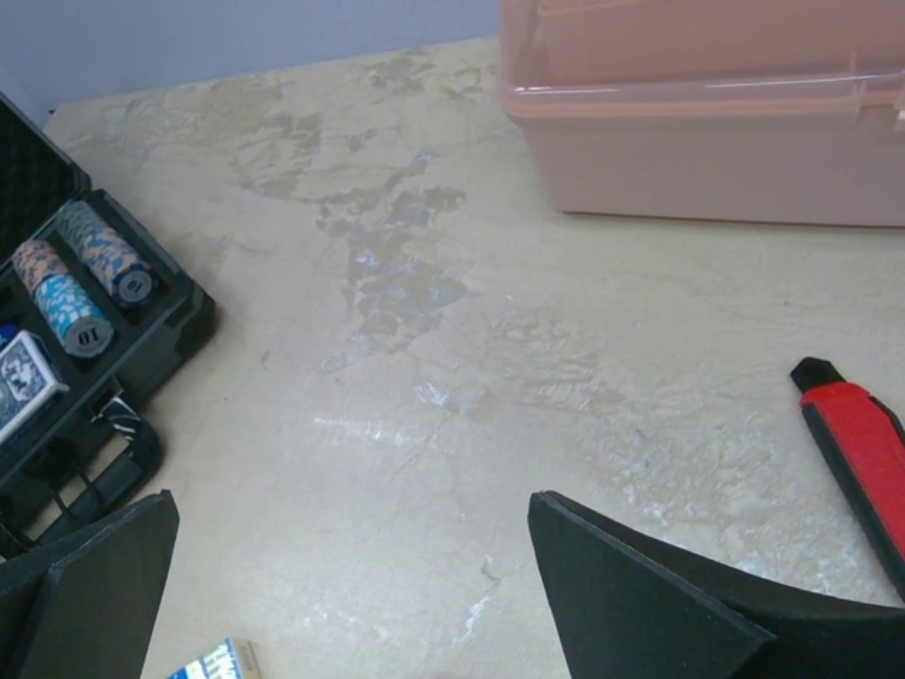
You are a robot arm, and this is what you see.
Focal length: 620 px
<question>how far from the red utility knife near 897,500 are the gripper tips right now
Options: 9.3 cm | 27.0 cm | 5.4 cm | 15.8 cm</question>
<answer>27.0 cm</answer>
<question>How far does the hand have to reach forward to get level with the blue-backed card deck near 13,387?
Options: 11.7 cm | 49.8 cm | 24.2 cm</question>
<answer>24.2 cm</answer>
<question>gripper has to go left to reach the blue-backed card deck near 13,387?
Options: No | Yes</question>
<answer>Yes</answer>
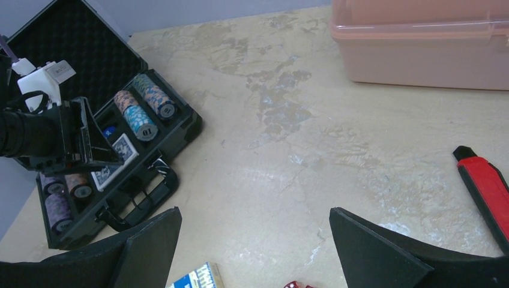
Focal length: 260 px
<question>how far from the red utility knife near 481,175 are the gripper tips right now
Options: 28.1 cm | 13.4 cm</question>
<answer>28.1 cm</answer>
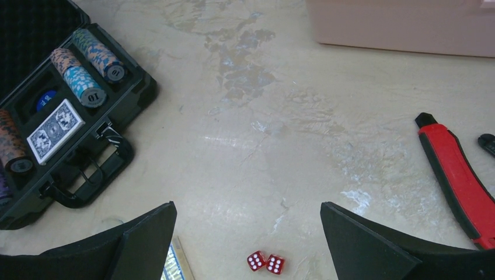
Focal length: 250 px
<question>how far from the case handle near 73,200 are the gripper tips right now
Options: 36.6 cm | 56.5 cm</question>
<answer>36.6 cm</answer>
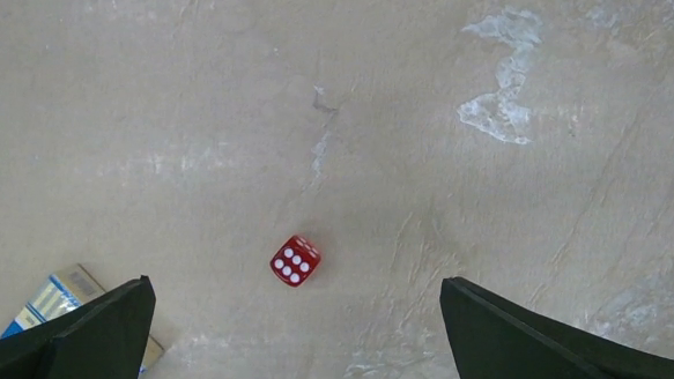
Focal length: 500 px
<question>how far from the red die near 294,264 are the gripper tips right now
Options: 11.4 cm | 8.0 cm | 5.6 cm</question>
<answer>8.0 cm</answer>
